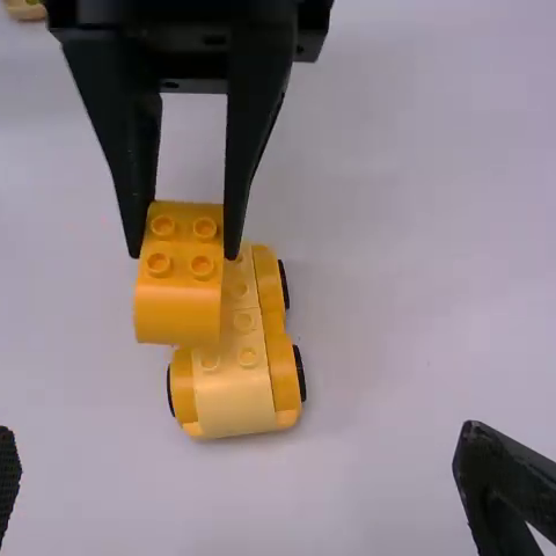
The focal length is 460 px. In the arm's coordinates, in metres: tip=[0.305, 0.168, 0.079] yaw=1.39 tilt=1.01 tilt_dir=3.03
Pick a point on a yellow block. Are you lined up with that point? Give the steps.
Yellow block: at (180, 272)
Where the gripper would land if lowered vertically: (267, 508)
Error right in the picture ≈ -0.024 m
Error up in the picture ≈ 0.071 m
Picture right, in the arm's axes = (cos(yaw), sin(yaw)) = (cos(1.39), sin(1.39)) = (0.180, 0.984)
Picture up, in the arm's axes = (-sin(yaw), cos(yaw)) = (-0.984, 0.180)
Move = error right * picture right + error up * picture up = -0.024 * (0.180, 0.984) + 0.071 * (-0.984, 0.180) = (-0.074, -0.011) m
Goal = tip + move = (0.305, 0.168) + (-0.074, -0.011) = (0.231, 0.157) m
Distance to move = sqrt((-0.074)^2 + (-0.011)^2) = 0.075 m
Lined up (within 0.02 m)? 0.075 >= 0.02, so no
